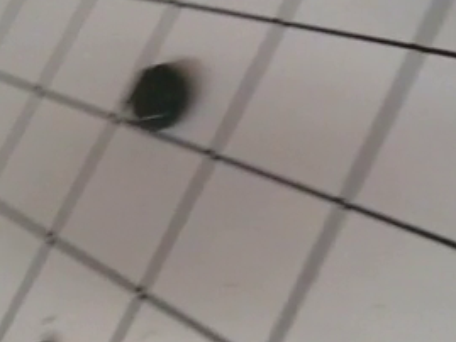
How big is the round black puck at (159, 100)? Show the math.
Actual span ~ 4.7 cm
Endpoints: (159, 65), (159, 129)
Span in the image = 129 - 65 = 64 px
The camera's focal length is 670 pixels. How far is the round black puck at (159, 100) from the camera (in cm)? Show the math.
Depth = focal length * actual span / span in the image = 670 * 4.7 / 64 = 49.2 cm
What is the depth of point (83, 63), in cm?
54.4
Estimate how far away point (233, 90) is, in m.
0.447
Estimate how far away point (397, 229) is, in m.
0.350
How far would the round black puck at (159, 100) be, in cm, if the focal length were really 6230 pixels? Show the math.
Depth = focal length * actual span / span in the image = 6230 * 4.7 / 64 = 457.5 cm
